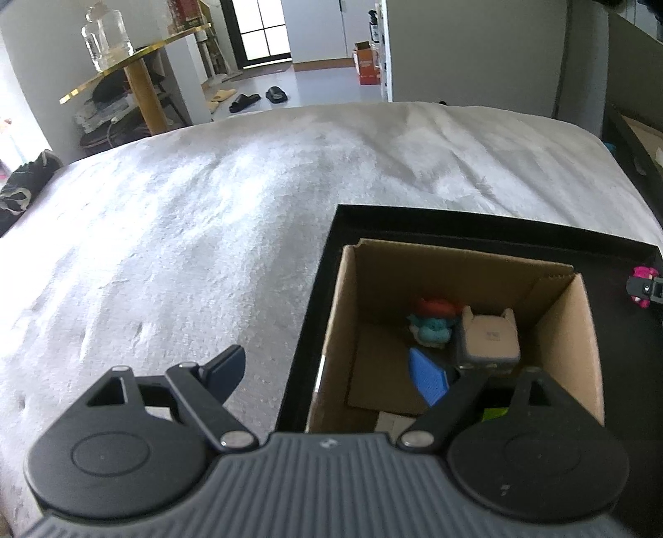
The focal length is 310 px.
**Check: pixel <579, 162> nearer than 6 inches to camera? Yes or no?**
No.

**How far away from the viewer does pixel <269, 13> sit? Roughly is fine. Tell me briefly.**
86 inches from the camera.

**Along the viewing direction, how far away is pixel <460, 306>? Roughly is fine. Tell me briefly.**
About 8 inches.

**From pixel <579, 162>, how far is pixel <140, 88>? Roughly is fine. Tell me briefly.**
Best guess: 48 inches.

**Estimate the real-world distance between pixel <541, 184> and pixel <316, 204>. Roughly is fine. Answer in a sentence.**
They're about 13 inches apart.

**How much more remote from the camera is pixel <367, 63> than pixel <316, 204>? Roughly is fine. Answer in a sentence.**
Pixel <367, 63> sits 53 inches further back.

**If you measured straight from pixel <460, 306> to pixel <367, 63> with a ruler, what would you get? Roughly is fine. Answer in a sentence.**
I'd say 83 inches.

